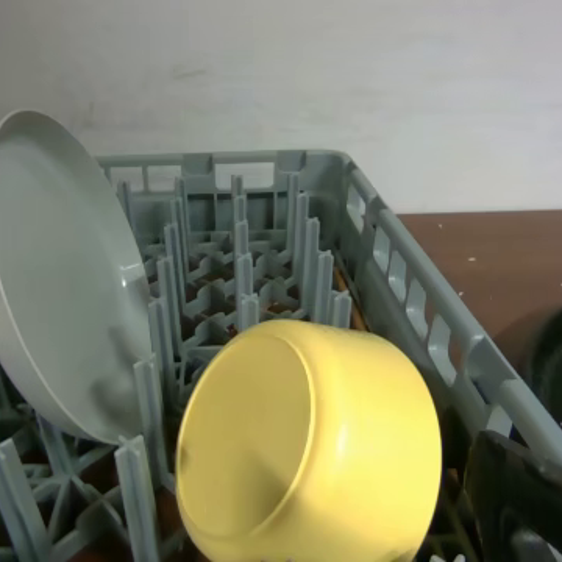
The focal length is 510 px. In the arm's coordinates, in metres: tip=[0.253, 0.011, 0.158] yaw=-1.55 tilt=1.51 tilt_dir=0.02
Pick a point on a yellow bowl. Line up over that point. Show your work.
Yellow bowl: at (308, 465)
Going straight down, the gripper lands: below the image
Gap right in the image ~ 0.027 m
Gap up in the image ~ 0.050 m
Image right, in the arm's axes = (cos(yaw), sin(yaw)) = (cos(-1.55), sin(-1.55)) = (0.021, -1.000)
Image up, in the arm's axes = (-sin(yaw), cos(yaw)) = (1.000, 0.021)
Move = gap right * image right + gap up * image up = 0.027 * (0.021, -1.000) + 0.050 * (1.000, 0.021) = (0.051, -0.026) m
Target = tip + move = (0.253, 0.011) + (0.051, -0.026) = (0.304, -0.015) m
Distance to move = sqrt(0.051**2 + (-0.026)**2) = 0.057 m
Lined up before moving (within 0.02 m)? 0.057 >= 0.02, so no
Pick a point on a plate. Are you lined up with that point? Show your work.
Plate: at (52, 255)
Going straight down, the gripper lands: below the image
Gap right in the image ~ -0.101 m
Gap up in the image ~ 0.198 m
Image right, in the arm's axes = (cos(yaw), sin(yaw)) = (cos(-1.55), sin(-1.55)) = (0.021, -1.000)
Image up, in the arm's axes = (-sin(yaw), cos(yaw)) = (1.000, 0.021)
Move = gap right * image right + gap up * image up = -0.101 * (0.021, -1.000) + 0.198 * (1.000, 0.021) = (0.196, 0.105) m
Target = tip + move = (0.253, 0.011) + (0.196, 0.105) = (0.449, 0.116) m
Distance to move = sqrt(0.196**2 + 0.105**2) = 0.222 m
Lined up (within 0.02 m)? 0.222 >= 0.02, so no
